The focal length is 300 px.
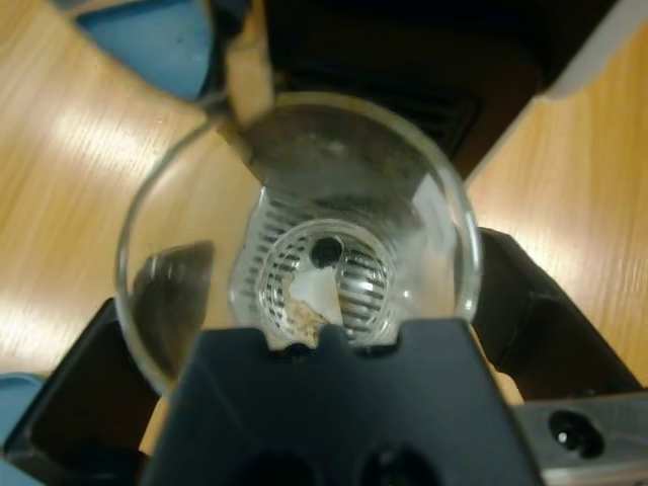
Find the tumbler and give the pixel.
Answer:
[183, 285]

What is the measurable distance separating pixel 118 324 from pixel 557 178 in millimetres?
213

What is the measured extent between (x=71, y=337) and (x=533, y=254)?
265mm

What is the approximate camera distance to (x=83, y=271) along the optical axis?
181 mm

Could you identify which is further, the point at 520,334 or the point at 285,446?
the point at 520,334

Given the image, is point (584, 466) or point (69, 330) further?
point (69, 330)

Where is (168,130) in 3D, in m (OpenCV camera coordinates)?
(-0.107, -0.087, 0.197)

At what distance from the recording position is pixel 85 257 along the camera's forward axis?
183 mm

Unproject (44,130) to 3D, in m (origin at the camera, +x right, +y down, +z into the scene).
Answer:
(-0.203, -0.094, 0.207)

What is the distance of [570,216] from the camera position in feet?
0.54

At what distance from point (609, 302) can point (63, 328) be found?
0.30 m

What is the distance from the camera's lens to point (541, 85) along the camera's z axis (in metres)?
0.05

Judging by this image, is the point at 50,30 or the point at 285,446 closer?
the point at 285,446

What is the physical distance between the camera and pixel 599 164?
0.17 m

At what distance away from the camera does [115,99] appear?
0.677 ft

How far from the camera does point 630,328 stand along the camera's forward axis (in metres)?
0.15

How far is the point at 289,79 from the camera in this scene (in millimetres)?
70
